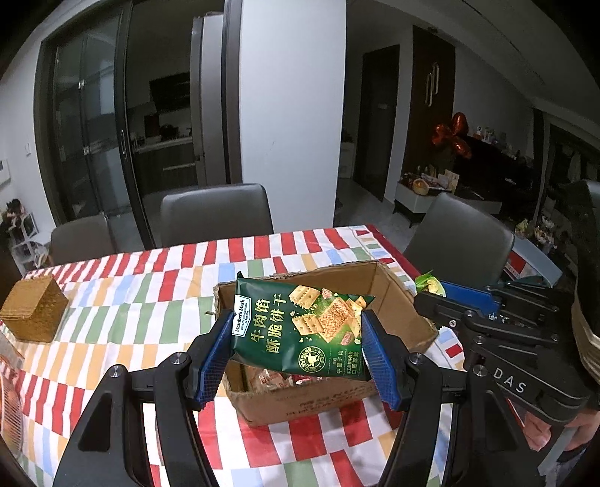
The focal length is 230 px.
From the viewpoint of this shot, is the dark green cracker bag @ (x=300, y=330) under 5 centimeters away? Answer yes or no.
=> No
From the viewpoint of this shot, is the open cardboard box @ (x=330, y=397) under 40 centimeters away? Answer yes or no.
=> Yes
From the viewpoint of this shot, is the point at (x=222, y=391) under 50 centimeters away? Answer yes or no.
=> Yes
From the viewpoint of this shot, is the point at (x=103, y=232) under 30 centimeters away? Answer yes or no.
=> No
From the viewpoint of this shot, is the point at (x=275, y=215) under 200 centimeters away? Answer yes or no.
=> Yes
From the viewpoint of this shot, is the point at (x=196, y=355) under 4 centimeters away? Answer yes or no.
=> No
